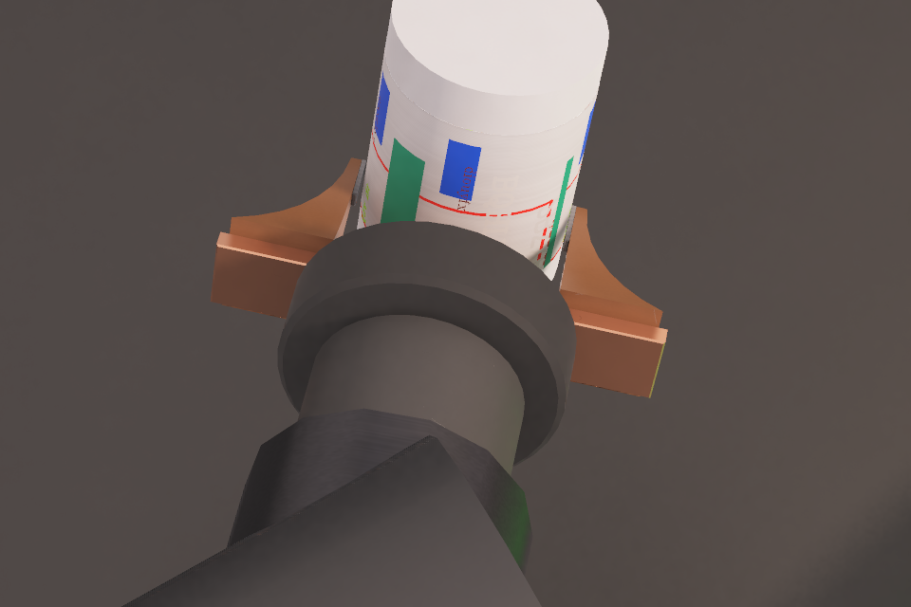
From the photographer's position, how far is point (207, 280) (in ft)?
3.96

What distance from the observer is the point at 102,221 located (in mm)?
1212

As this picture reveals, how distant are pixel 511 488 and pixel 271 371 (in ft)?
1.40

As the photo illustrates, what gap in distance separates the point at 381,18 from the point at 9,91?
0.16 meters

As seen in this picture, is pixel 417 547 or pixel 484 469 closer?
pixel 417 547

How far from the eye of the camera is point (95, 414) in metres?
1.20

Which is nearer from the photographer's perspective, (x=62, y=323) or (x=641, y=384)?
(x=641, y=384)

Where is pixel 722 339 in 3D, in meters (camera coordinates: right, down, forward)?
(0.108, 0.014, 1.197)

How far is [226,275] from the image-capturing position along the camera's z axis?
2.792 feet

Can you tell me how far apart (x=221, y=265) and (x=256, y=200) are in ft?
1.20

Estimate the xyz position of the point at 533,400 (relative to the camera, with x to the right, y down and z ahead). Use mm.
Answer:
(22, 27, 829)

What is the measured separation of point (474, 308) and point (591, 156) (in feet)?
1.36

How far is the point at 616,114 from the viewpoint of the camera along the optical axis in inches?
47.96

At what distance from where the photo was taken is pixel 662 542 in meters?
1.18

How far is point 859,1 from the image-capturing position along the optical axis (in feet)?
4.02

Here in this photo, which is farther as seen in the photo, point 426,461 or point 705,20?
point 705,20

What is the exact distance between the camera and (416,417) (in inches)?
30.37
